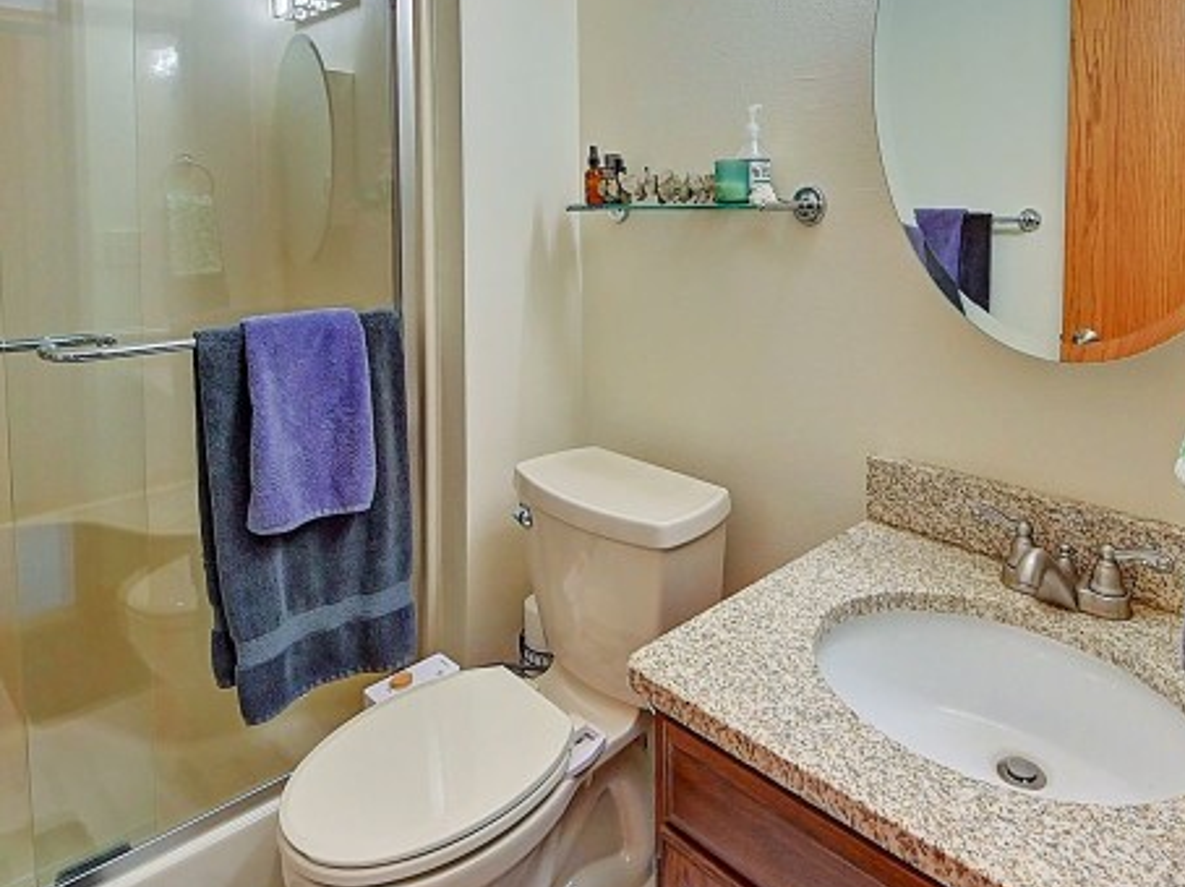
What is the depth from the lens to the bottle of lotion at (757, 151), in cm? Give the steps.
Edges: (750, 105), (765, 206)
True span across the line of sight ≈ 17.4 cm
Span in the image = √((765 - 750)² + (206 - 105)²) = 102 px
Focal length ≈ 840 px
Distance = focal length · true span / span in the image = 840 · 17.4 / 102 = 143.3 cm
